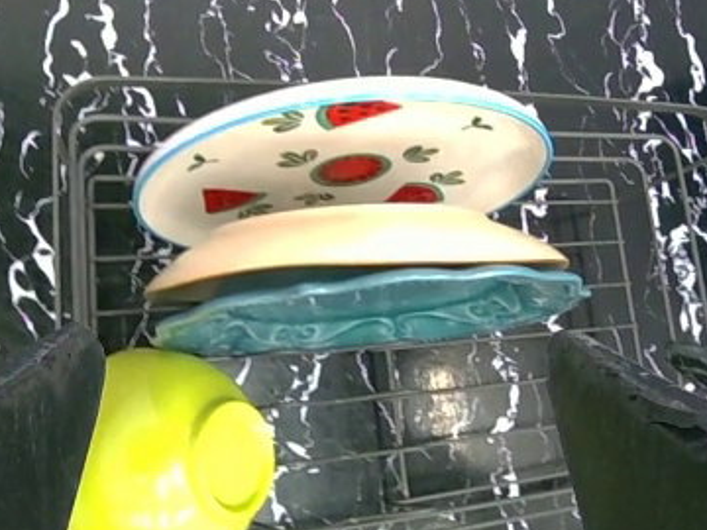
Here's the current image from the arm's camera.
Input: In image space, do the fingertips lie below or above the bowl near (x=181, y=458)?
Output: above
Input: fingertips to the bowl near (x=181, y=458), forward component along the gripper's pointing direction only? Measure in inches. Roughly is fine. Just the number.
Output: 2
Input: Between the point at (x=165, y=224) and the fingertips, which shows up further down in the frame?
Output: the fingertips
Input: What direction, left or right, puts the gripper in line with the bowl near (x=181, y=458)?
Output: left
